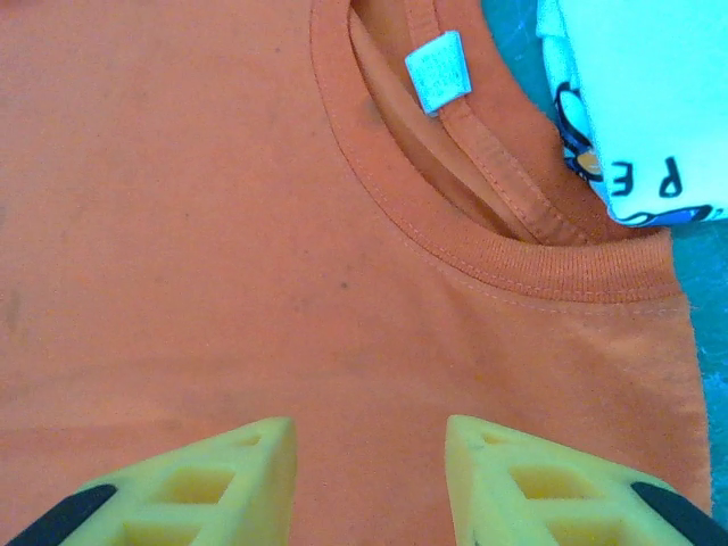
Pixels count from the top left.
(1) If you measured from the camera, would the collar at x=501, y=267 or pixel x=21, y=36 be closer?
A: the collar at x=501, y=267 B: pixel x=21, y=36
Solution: A
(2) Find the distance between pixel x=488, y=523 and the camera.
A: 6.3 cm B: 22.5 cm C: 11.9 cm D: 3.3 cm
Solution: A
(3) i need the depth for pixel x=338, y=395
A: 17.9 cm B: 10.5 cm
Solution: A
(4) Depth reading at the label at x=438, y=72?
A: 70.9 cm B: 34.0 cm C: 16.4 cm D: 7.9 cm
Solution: C
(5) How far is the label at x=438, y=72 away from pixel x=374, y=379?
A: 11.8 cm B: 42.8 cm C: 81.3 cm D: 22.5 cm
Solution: A
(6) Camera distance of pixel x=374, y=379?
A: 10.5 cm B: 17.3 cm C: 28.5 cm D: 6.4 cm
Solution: B
